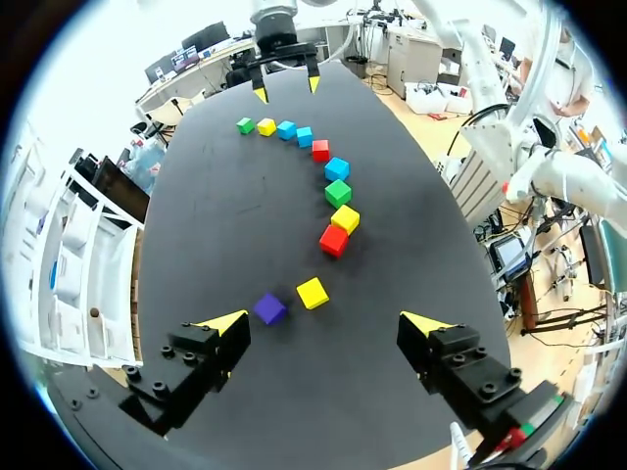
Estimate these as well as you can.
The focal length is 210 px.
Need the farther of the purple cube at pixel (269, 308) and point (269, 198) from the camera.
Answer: point (269, 198)
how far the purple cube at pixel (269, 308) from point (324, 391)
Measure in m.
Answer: 0.14
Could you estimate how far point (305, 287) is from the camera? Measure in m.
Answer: 0.26
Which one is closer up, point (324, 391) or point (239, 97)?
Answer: point (324, 391)
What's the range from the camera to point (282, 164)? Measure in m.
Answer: 0.39
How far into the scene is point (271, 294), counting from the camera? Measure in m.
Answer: 0.29
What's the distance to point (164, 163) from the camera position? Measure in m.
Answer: 0.47
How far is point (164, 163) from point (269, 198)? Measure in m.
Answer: 0.45
